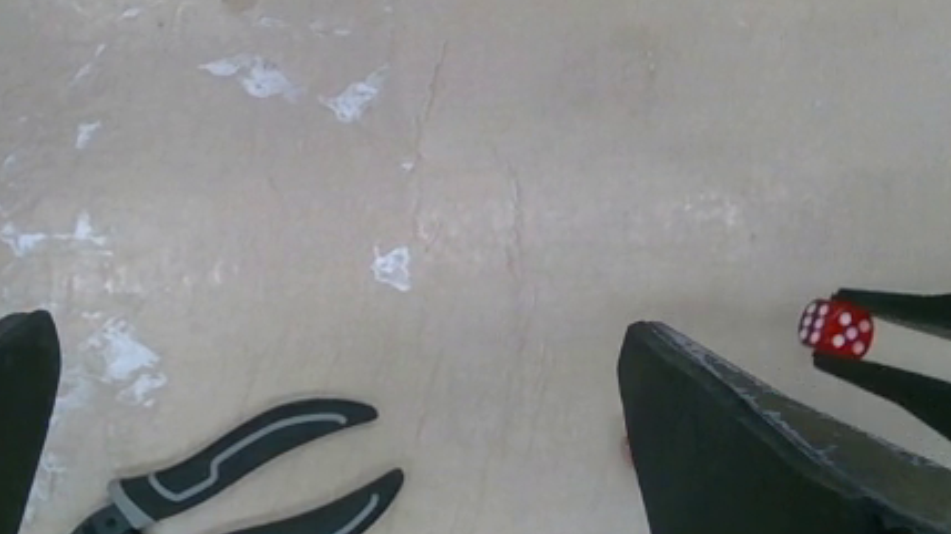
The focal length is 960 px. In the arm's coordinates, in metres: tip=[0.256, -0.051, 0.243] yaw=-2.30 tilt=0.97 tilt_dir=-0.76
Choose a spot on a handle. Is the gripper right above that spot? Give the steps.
Handle: pixel (154, 495)
Where the gripper would land: (332, 316)
Error right in the image ≈ -0.068 m
Error up in the image ≈ -0.067 m
Image right, in the arm's axes = (cos(yaw), sin(yaw)) = (cos(-2.30), sin(-2.30)) = (-0.666, -0.746)
Image up, in the arm's axes = (-sin(yaw), cos(yaw)) = (0.746, -0.666)
Move = error right × image right + error up × image up = -0.068 × (-0.666, -0.746) + (-0.067) × (0.746, -0.666) = (-0.005, 0.095) m
New position = tip + move = (0.256, -0.051) + (-0.005, 0.095) = (0.251, 0.044) m
Distance to move = √((-0.005)² + 0.095²) = 0.095 m
Lined up (within 0.02 m)? 0.095 ≥ 0.02, so no
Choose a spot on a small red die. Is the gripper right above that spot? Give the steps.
Small red die: pixel (839, 326)
Where the gripper would land: (332, 316)
Error right in the image ≈ 0.167 m
Error up in the image ≈ -0.002 m
Image right, in the arm's axes = (cos(yaw), sin(yaw)) = (cos(-2.30), sin(-2.30)) = (-0.666, -0.746)
Image up, in the arm's axes = (-sin(yaw), cos(yaw)) = (0.746, -0.666)
Move = error right × image right + error up × image up = 0.167 × (-0.666, -0.746) + (-0.002) × (0.746, -0.666) = (-0.113, -0.123) m
New position = tip + move = (0.256, -0.051) + (-0.113, -0.123) = (0.143, -0.174) m
Distance to move = √((-0.113)² + (-0.123)²) = 0.167 m
Lined up (within 0.02 m)? 0.167 ≥ 0.02, so no
